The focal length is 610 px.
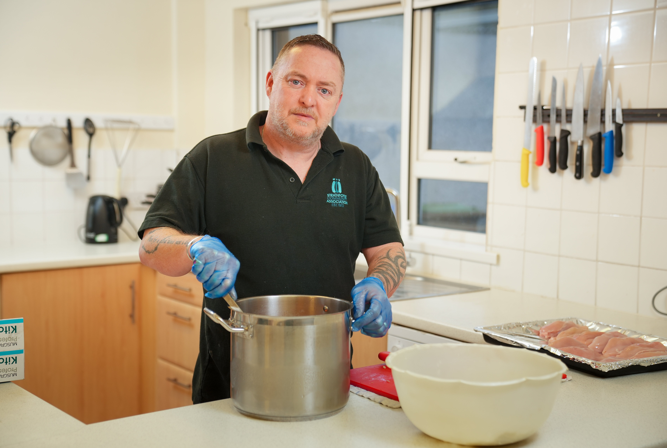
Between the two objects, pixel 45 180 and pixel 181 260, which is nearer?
pixel 181 260

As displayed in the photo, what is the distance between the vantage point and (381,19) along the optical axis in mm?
2873

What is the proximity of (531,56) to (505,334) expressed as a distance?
1.09 m

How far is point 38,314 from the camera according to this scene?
253 centimetres

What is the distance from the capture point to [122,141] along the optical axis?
3.26 meters

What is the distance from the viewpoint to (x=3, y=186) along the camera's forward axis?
2908mm

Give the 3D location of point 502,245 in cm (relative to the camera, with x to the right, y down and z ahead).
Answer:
(63, 8, 229)

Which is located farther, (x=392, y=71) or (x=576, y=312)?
(x=392, y=71)

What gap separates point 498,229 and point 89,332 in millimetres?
1790

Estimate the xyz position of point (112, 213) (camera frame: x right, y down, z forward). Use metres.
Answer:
(-1.09, -0.05, 3.01)

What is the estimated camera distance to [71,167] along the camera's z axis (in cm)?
308

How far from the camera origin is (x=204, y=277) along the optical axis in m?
1.07

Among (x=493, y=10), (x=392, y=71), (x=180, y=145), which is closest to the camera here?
(x=493, y=10)

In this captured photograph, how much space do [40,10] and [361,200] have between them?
7.39 feet

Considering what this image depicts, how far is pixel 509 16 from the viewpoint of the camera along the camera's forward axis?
2.20m

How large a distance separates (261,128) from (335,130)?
5.47 ft

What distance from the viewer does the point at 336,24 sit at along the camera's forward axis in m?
3.08

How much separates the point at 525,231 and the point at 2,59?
2472 millimetres

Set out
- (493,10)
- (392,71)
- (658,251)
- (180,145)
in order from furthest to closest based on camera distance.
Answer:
1. (180,145)
2. (392,71)
3. (493,10)
4. (658,251)

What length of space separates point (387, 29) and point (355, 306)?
198 centimetres

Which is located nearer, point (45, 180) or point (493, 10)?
point (493, 10)

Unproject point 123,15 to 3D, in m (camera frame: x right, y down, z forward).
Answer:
(-1.10, -1.09, 3.22)

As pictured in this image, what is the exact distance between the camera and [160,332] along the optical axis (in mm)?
2865
